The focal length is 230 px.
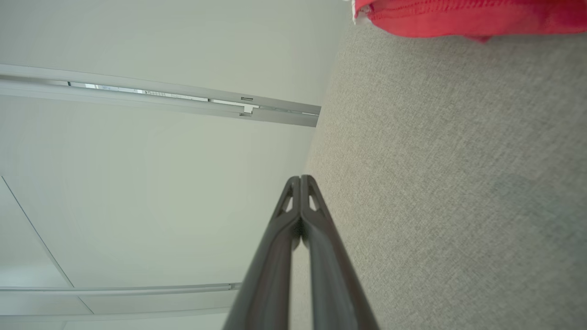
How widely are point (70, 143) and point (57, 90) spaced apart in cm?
13.2

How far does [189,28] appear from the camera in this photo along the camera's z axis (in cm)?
50.8

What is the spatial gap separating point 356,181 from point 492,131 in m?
0.13

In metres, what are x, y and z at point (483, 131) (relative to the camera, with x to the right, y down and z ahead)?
(0.105, -0.018, 0.122)

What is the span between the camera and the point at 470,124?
0.13 m

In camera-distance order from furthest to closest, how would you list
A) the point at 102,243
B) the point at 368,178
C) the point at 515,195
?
the point at 102,243 → the point at 368,178 → the point at 515,195

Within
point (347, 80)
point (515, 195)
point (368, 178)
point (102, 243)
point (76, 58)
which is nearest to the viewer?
point (515, 195)

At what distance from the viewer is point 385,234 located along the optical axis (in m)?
0.19

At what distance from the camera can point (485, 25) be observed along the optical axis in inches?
3.66

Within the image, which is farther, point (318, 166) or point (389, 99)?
point (318, 166)

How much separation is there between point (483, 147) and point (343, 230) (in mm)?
165

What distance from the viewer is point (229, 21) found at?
519mm

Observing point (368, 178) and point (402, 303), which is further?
point (368, 178)

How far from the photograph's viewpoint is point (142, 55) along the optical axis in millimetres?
511

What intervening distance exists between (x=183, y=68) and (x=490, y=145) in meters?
0.61

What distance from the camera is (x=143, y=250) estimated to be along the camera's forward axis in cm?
76.4

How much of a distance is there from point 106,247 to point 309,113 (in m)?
0.79

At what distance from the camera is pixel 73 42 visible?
0.48m

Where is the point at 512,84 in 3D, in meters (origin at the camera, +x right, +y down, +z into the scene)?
(0.111, -0.040, 0.109)

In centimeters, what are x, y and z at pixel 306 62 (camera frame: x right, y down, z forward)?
(3.6, -26.0, 57.4)

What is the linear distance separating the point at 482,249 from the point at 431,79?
0.372 feet

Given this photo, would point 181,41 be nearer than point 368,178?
No

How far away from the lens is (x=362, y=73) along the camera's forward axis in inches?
9.94
